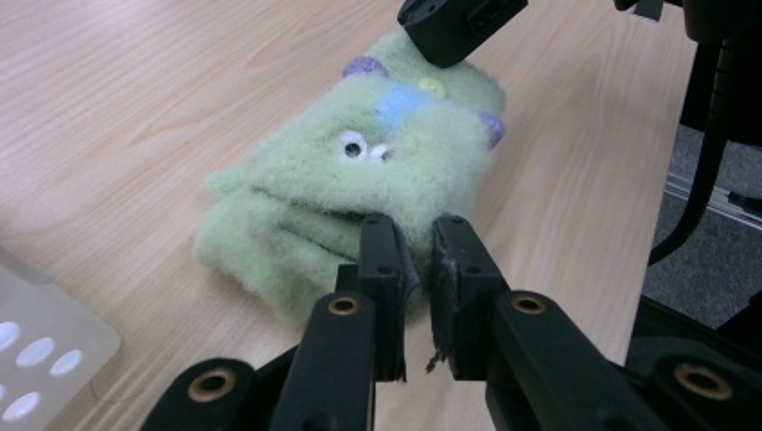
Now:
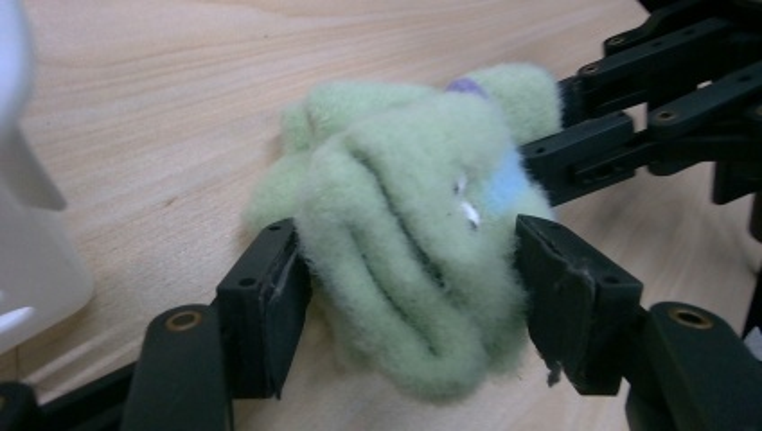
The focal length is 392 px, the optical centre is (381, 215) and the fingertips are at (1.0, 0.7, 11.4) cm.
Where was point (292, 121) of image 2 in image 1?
[214, 185]
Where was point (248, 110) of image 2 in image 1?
[187, 195]
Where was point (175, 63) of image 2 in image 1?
[132, 189]
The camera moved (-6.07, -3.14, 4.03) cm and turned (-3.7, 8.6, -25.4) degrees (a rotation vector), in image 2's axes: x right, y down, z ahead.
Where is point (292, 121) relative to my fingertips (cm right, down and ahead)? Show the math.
Match in image 1: (214, 185)
Lens distortion: small
Without the rotation = (214, 185) rotated by (3.7, -8.6, 25.4) degrees = (177, 68)
Disparity in x = 177 - 292 = -115 px
Pixels from centre = 177 - 381 = -204 px
Depth = (focal length * move right - pixels from centre * move ahead) / disparity = (392 * (-6.07) - (-204) * 4.03) / (-115) = (-2379.44 - (-822.12)) / (-115) = -1557.32 / (-115) = 13.5 cm
Right of the camera = (x - centre x) * depth / focal length = (292 - 381) * 13.5 / 392 = -3.1 cm
Down from the camera = (y - centre y) * depth / focal length = (121 - 215) * 13.5 / 392 = -3.2 cm
Offset = (right, down, depth) - fingertips = (-3.1, -3.2, 13.5) - (1.0, 0.7, 11.4) = (-4.1, -3.9, 2.1) cm
If I closed now, would that point be between the fingertips? no
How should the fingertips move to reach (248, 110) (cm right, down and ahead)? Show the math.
Match in image 1: (187, 195)
Lens distortion: small
Without the rotation = (187, 195) rotated by (3.7, -8.6, 25.4) degrees = (143, 64)
Disparity in x = 143 - 248 = -105 px
Pixels from centre = 143 - 381 = -238 px
Depth = (focal length * move right - pixels from centre * move ahead) / disparity = (392 * (-6.07) - (-238) * 4.03) / (-105) = (-2379.44 - (-959.14)) / (-105) = -1420.3 / (-105) = 13.5 cm
Right of the camera = (x - centre x) * depth / focal length = (248 - 381) * 13.5 / 392 = -4.6 cm
Down from the camera = (y - centre y) * depth / focal length = (110 - 215) * 13.5 / 392 = -3.6 cm
Offset = (right, down, depth) - fingertips = (-4.6, -3.6, 13.5) - (1.0, 0.7, 11.4) = (-5.6, -4.3, 2.1) cm
If I closed now, would that point be between the fingertips? no
